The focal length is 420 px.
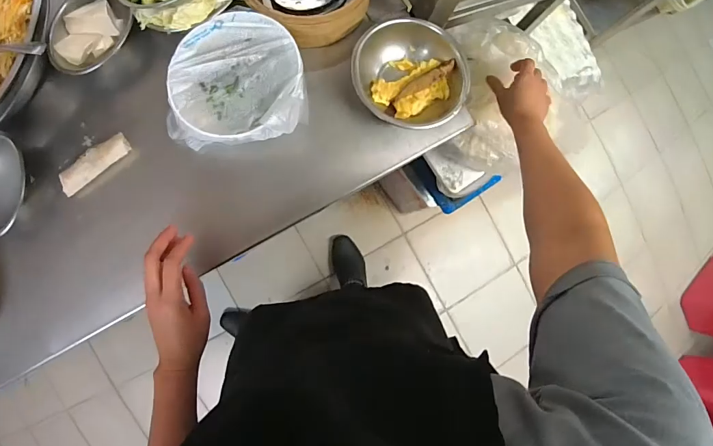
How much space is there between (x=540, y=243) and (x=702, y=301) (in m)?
1.80

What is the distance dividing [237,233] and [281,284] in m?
0.82

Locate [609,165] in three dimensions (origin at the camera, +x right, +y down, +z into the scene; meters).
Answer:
(0.983, -0.204, 1.416)

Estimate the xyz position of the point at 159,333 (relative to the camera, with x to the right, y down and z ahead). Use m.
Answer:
(-0.209, 0.121, 0.404)

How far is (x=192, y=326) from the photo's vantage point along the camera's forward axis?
41.3 centimetres

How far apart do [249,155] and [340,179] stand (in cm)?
12.7

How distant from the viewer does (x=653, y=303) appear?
1.50 m

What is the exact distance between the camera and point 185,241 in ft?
1.40

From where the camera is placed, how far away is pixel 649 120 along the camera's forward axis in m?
1.48

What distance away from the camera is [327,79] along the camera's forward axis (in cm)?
55.2

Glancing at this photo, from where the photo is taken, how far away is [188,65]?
0.47 m

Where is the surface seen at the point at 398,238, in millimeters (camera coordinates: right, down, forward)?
(135, 52, 1375)

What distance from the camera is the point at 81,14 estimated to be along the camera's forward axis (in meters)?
0.46

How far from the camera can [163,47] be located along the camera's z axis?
0.54 meters

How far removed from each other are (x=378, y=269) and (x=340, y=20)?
0.97 meters

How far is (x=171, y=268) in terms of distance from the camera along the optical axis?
402mm

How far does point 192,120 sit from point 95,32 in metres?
0.24

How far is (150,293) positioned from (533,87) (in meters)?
0.57
